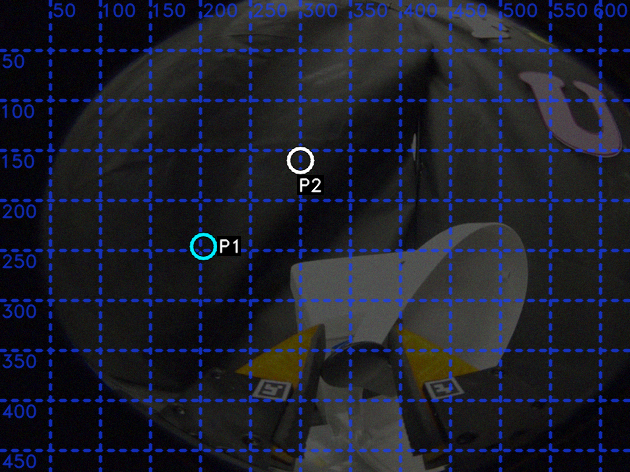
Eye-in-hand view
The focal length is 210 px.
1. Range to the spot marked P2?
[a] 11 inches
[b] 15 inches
b
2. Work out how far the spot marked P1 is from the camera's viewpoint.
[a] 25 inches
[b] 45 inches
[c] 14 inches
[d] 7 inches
c
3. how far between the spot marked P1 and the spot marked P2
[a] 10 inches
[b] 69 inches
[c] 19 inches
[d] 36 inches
a
